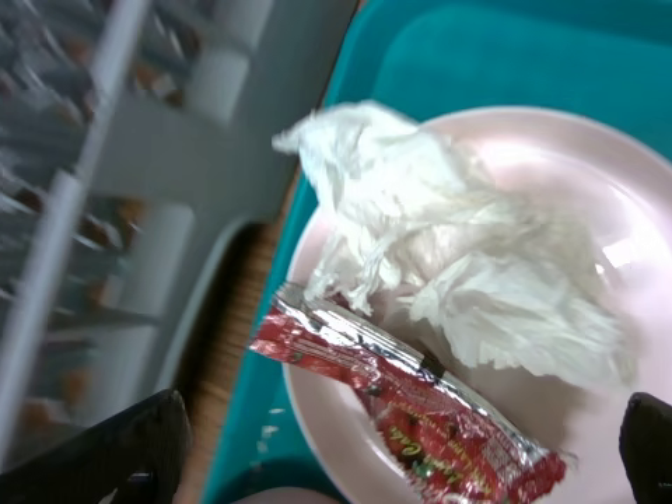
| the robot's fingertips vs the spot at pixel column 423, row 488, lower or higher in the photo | higher |
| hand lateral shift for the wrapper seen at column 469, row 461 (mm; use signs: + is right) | +28 |
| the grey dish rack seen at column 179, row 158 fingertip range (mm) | 131 |
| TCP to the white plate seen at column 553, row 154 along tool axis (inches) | 4 |
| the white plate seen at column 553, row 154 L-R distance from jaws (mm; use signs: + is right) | +60 |
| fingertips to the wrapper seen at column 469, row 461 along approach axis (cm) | 6 |
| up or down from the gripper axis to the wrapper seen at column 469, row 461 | down |
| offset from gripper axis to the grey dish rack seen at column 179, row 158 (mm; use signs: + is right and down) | (-84, -32) |
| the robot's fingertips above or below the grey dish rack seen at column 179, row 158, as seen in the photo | below |
